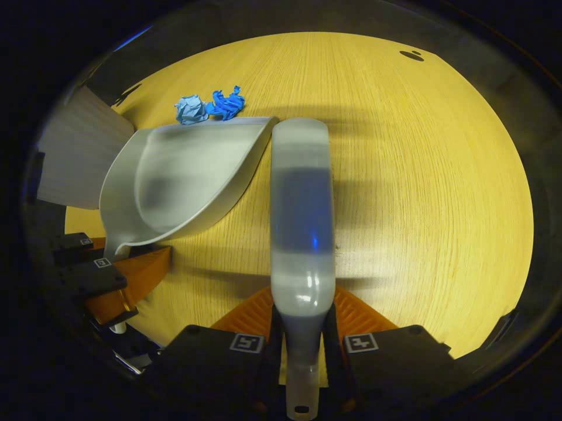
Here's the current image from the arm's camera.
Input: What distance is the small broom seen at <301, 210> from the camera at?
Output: The depth is 0.094 m.
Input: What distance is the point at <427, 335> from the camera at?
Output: The depth is 0.046 m.
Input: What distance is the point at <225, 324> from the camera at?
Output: The depth is 0.082 m.
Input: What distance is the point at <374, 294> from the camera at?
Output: The depth is 0.129 m.
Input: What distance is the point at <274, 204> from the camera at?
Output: The depth is 0.098 m.
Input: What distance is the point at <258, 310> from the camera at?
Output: The depth is 0.099 m.
